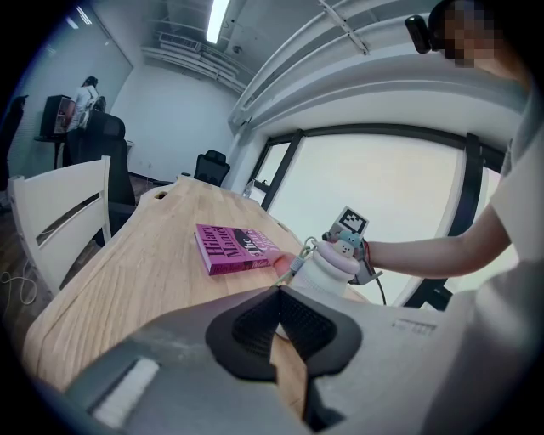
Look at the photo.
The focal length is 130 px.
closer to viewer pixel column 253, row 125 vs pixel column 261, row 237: pixel column 261, row 237
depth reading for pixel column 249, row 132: 94.4 in
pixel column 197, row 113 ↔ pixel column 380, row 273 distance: 144.0 in
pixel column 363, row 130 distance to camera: 32.1 in
